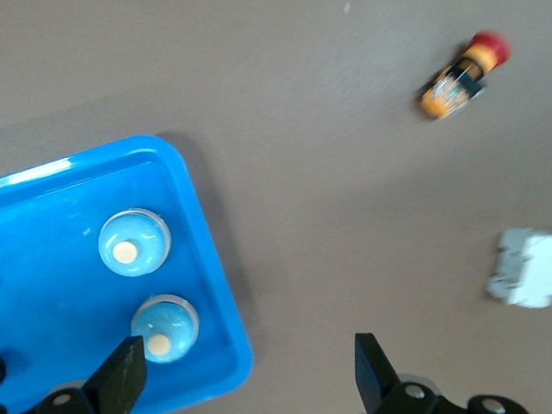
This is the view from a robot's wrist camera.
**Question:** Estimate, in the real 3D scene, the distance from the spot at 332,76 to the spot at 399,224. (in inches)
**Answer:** 6.5

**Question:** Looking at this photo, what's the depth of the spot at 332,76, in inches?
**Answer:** 13.5

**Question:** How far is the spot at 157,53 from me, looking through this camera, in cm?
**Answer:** 32.2

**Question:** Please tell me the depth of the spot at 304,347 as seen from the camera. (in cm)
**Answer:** 38.9

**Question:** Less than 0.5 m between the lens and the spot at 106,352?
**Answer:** yes

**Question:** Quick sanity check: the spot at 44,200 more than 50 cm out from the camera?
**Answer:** no

